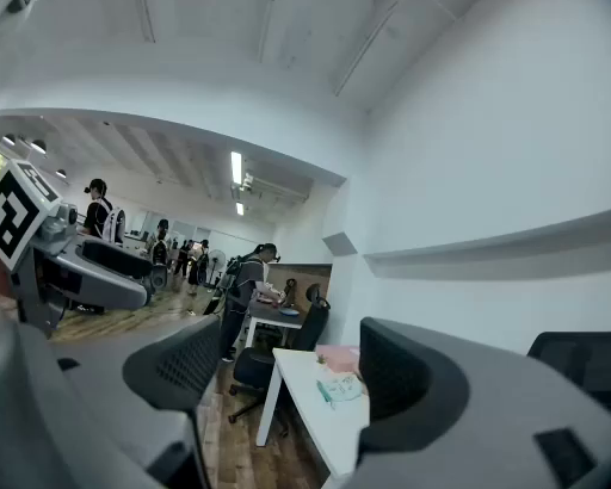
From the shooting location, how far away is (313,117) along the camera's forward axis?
1519 millimetres

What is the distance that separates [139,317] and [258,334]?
1869 mm

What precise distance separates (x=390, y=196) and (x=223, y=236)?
4.04 meters

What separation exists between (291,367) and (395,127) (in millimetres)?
1823

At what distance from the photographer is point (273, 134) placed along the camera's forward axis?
4.495 ft

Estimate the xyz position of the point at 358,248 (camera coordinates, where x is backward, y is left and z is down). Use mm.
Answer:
(-1376, -411, 34)

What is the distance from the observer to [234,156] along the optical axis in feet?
9.06

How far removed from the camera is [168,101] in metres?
1.08

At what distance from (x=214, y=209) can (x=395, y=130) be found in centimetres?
435.2

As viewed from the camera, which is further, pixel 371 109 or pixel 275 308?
pixel 275 308

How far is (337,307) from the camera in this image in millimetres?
1457

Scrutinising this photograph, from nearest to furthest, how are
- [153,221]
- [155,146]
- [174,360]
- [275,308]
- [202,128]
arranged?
[174,360], [202,128], [275,308], [155,146], [153,221]

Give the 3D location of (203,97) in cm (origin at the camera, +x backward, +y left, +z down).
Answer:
(-118.7, 91.4, -133.9)

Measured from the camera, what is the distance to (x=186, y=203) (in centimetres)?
405.1

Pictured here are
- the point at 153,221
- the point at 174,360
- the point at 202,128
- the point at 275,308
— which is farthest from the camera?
the point at 153,221

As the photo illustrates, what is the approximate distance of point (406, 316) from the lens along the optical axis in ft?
3.29

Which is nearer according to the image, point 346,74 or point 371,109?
point 346,74

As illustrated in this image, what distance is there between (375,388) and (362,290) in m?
1.36

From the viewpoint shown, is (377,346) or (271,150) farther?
(271,150)

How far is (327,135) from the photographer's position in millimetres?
1543

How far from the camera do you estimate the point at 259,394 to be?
4.597ft

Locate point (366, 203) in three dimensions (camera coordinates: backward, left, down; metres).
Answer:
(-1.448, -0.515, -0.338)

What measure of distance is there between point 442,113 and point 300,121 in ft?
3.84
